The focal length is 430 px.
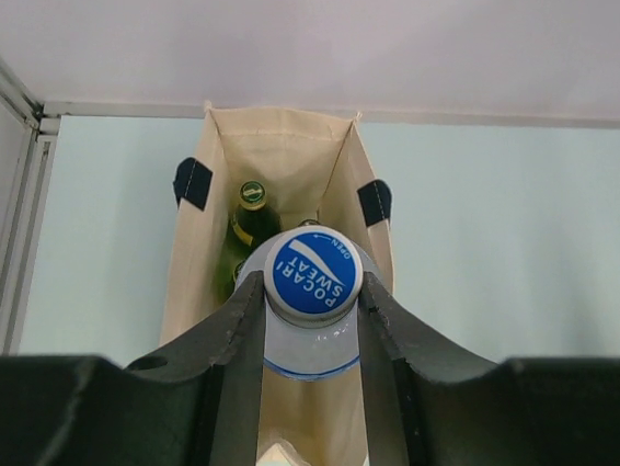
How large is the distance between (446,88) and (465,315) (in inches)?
13.52

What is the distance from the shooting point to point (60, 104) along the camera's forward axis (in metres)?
0.662

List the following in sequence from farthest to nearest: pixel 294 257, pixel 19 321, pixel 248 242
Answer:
1. pixel 19 321
2. pixel 248 242
3. pixel 294 257

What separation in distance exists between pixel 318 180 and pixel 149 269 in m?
0.267

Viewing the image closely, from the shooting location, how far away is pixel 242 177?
468 millimetres

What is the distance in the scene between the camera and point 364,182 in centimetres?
38.5

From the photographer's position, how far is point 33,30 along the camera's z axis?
527 mm

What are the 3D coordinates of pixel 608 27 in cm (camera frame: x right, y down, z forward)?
(38.9, -26.7, 54.0)

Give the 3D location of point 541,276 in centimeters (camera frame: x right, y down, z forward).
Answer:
(34.5, 6.5, 62.7)

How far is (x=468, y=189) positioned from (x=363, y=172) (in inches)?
13.52

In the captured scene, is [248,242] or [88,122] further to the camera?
[88,122]

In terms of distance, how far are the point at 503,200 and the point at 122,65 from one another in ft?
1.952

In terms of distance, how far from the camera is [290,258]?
135 mm

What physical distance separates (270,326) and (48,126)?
2.201 ft

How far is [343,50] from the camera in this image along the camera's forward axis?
1.873 ft

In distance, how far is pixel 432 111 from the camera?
0.704 meters

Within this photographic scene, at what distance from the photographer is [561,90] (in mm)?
663

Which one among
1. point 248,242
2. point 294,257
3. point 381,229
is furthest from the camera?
point 248,242

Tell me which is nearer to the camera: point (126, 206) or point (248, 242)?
point (248, 242)

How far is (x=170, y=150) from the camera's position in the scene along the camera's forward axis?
643mm

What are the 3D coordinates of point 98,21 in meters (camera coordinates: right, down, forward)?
(-0.257, -0.256, 0.516)

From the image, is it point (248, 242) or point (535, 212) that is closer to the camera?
point (248, 242)

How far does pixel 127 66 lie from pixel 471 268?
56.6 cm
